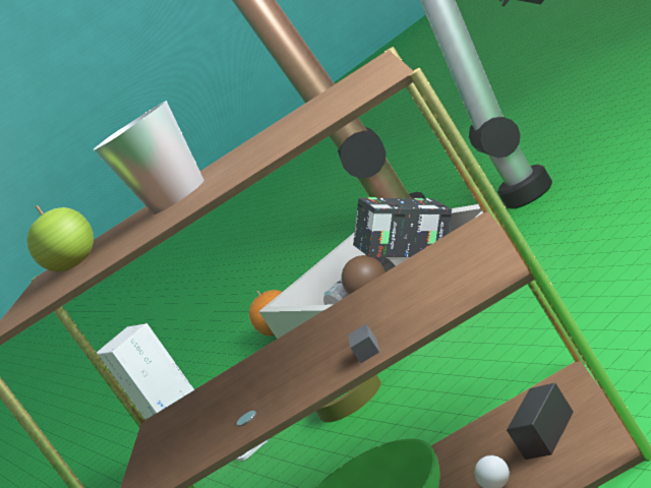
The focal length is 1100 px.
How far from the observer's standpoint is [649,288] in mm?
1248

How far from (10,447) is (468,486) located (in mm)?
1496

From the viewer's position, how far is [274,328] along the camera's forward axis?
1.814 meters

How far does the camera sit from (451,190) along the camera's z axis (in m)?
2.093

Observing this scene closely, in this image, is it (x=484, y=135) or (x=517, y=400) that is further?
(x=484, y=135)

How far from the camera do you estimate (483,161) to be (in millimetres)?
2145

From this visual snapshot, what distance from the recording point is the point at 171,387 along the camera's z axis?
60.58 inches

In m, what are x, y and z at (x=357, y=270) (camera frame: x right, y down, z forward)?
(0.047, 0.040, 1.615)

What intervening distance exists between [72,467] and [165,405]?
0.489 m

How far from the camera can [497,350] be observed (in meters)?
1.335

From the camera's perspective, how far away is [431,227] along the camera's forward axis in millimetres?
1656

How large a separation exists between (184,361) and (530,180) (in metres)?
0.780

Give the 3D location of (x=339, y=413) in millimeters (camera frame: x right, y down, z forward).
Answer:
(18, 220, 1422)

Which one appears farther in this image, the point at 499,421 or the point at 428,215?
the point at 428,215

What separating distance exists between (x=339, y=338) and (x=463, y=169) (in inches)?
8.67

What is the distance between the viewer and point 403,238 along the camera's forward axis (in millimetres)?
1644

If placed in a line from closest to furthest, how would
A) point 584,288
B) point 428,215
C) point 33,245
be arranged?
point 33,245 < point 584,288 < point 428,215
